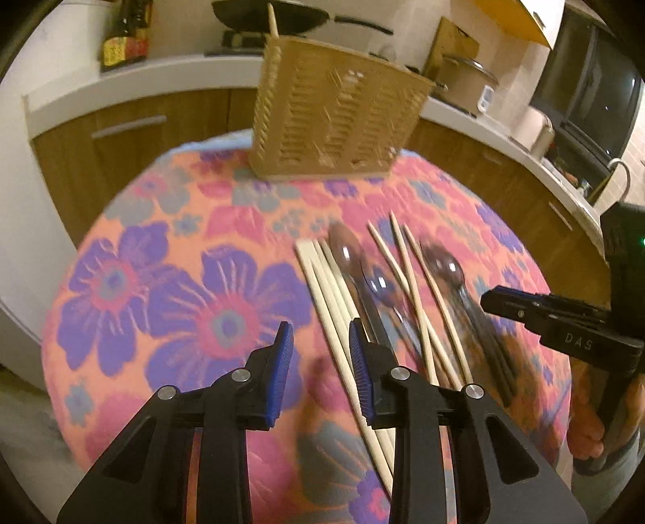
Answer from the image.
### distance from the spot at (x=496, y=247) to the spot at (x=366, y=378)?
A: 3 centimeters
B: 7 centimeters
C: 15 centimeters
D: 32 centimeters
D: 32 centimeters

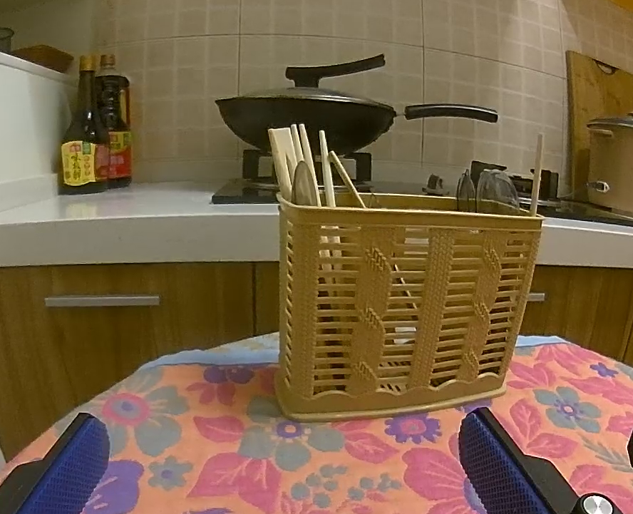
### distance from the spot at (x=279, y=112) to the spot at (x=48, y=42)?
A: 33 centimeters
B: 70 centimeters
B: 70 centimeters

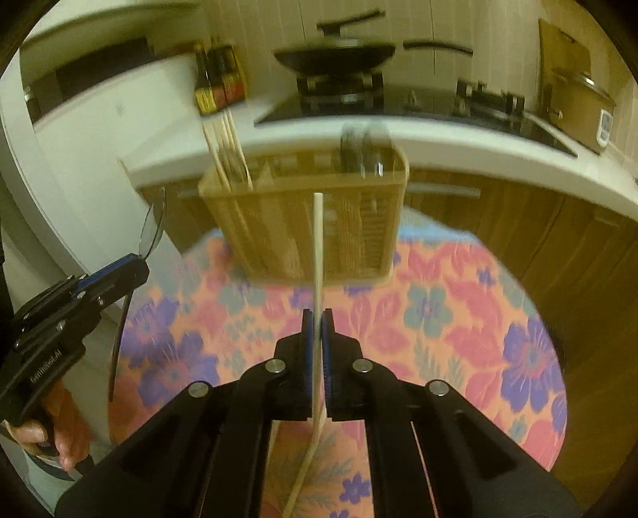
### distance from the spot at (x=128, y=174) to the spot at (x=480, y=226)?
A: 37 centimeters
B: 17 centimeters
C: 177 centimeters
D: 81 centimeters
D: 81 centimeters

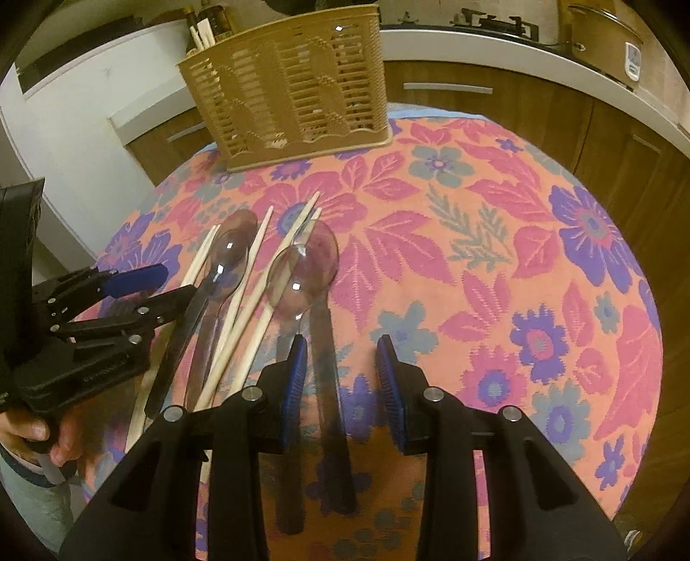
### distance from the spot at (x=220, y=417) to the spot at (x=260, y=138)?
A: 51 centimeters
B: 25 centimeters
B: 25 centimeters

